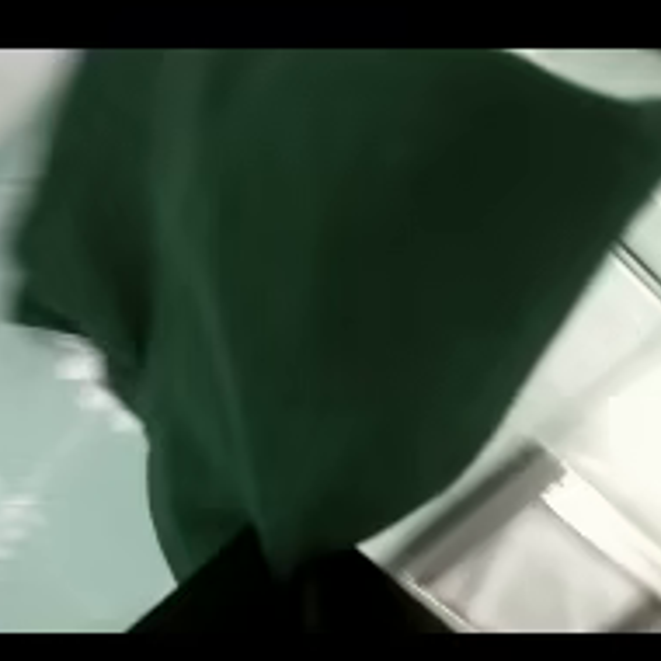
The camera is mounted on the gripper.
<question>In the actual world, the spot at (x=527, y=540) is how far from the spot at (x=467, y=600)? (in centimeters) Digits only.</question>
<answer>5.6</answer>
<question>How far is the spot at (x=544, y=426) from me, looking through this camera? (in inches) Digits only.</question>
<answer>18.9</answer>
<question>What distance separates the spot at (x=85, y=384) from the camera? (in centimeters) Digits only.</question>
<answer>46.7</answer>
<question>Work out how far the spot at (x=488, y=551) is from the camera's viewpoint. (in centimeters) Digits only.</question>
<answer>50.4</answer>
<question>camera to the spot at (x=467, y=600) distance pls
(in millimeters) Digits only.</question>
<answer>514</answer>
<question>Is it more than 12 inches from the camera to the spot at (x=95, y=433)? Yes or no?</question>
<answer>Yes</answer>
